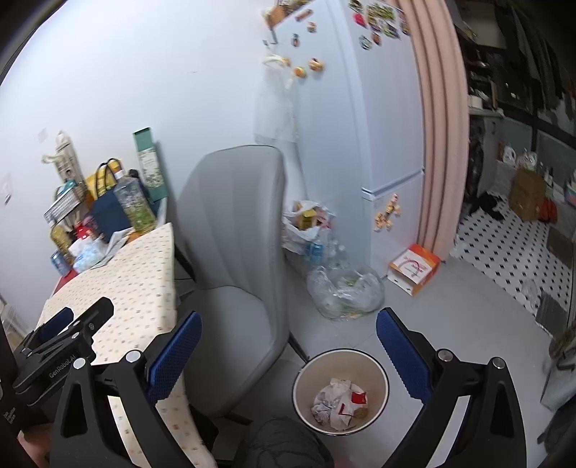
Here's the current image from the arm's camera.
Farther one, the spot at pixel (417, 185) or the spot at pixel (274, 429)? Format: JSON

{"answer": "spot at pixel (417, 185)"}

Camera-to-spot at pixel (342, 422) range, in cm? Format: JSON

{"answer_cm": 53.2}

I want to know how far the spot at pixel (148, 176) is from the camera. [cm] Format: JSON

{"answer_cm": 84.2}

